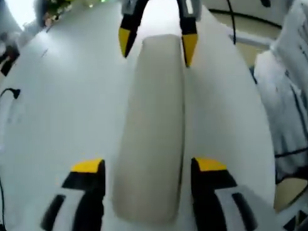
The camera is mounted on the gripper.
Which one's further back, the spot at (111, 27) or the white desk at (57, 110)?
Farther: the spot at (111, 27)
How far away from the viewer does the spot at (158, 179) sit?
Looks like 9.9 cm.
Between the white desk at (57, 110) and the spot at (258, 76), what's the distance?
Around 38.4 cm.
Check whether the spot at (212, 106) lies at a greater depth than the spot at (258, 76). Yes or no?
No.
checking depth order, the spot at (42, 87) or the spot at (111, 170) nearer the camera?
That would be the spot at (111, 170).
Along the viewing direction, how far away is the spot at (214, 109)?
Depth: 14.4 cm.
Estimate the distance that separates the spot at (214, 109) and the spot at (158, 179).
Estimated: 10.0 cm.
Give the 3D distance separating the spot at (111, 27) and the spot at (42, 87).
Straight line: 22.9 cm.
